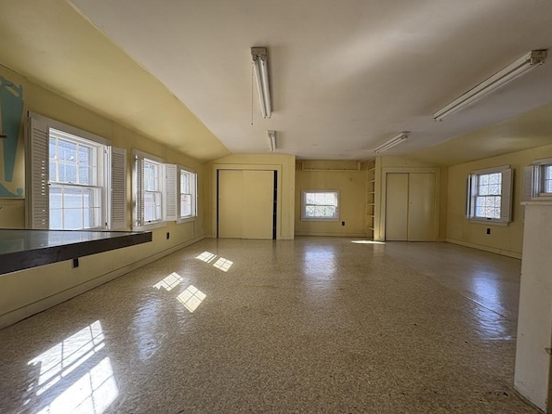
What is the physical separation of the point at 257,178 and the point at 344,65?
5841 millimetres

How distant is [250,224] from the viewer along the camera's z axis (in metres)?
8.62

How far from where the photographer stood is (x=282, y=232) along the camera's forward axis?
8.42 metres

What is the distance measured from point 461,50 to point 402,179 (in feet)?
20.9

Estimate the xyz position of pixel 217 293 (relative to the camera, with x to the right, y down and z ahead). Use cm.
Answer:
(-75, 113, 348)

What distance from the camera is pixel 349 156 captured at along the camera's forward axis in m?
8.51

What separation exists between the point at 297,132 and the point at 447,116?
2.69m

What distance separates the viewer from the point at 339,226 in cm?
950

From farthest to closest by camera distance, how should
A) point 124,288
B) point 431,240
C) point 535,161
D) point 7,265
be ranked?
1. point 431,240
2. point 535,161
3. point 124,288
4. point 7,265

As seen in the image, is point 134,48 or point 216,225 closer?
point 134,48

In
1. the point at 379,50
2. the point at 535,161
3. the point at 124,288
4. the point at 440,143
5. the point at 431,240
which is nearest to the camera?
the point at 379,50

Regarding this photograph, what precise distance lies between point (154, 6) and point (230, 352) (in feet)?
8.93

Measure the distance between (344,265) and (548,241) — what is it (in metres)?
3.73

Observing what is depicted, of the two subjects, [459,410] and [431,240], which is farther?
[431,240]

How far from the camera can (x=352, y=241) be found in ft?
26.9

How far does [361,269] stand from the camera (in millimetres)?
4778

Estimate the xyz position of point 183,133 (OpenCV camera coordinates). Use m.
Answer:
(-1.85, -1.47, 5.36)

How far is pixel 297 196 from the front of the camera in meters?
9.53

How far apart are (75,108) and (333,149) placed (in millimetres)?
5831

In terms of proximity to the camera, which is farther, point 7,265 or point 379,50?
point 379,50

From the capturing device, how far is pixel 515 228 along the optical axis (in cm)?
600

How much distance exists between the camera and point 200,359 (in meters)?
2.00

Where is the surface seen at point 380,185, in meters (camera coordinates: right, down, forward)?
(3.33, -0.69, 8.42)
